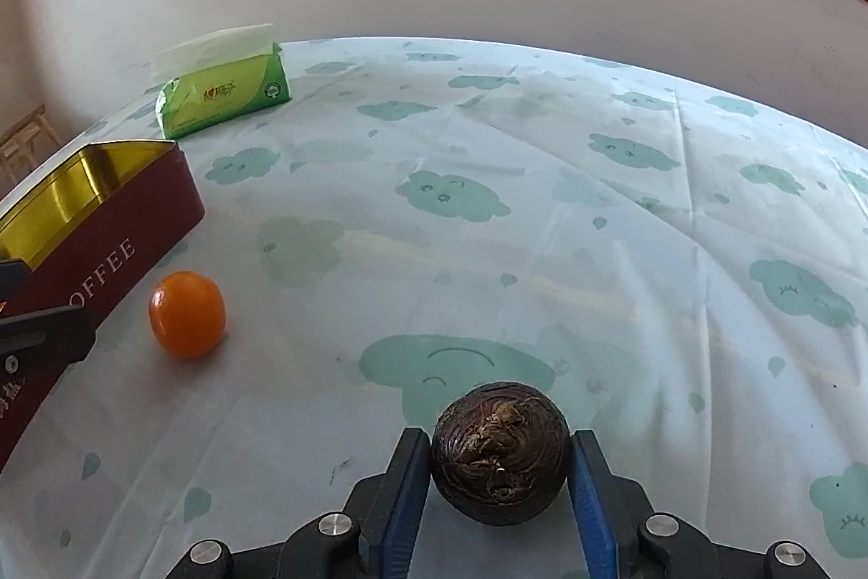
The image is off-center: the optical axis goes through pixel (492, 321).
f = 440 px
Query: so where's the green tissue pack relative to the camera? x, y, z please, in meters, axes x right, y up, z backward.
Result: (-0.248, 0.218, -0.309)
